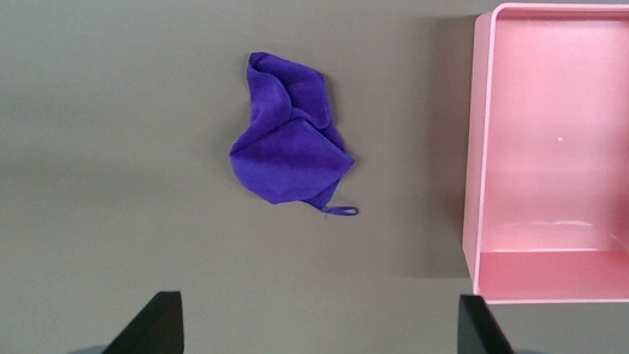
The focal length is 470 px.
What is the depth value of the empty pink bin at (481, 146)? Round it.
Around 48cm.
What lateral correction lines the TCP up with the empty pink bin? Round it.
Right by 14cm.
